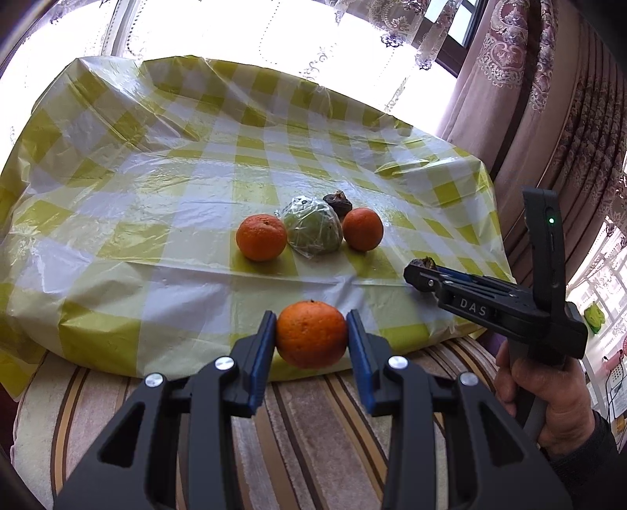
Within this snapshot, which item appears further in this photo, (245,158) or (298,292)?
(245,158)

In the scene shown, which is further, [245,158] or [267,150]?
[267,150]

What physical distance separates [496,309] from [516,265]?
976 millimetres

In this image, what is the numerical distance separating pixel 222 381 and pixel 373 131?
0.735m

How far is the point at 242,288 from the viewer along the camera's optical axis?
0.171 meters

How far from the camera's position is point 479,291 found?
0.455 ft

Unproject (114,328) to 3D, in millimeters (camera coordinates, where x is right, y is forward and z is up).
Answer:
(-115, 100, -40)

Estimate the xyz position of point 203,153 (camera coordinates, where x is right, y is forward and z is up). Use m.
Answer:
(-0.180, 0.343, 0.173)

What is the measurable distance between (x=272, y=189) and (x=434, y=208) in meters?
0.389

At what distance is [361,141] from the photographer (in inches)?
23.61

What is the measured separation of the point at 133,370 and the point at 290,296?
0.407 ft

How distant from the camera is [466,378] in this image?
0.200ft

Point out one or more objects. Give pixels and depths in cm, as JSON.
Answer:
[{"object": "dimpled skin", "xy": [312, 334], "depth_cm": 10.3}, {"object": "yellow-and-white checked plastic tablecloth", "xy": [157, 204], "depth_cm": 21.1}]

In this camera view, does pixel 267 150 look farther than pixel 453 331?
Yes

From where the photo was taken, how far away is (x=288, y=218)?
0.225 m

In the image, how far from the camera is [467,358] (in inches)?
7.76

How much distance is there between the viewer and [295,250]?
0.736 feet

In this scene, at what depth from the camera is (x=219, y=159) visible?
34.1 centimetres
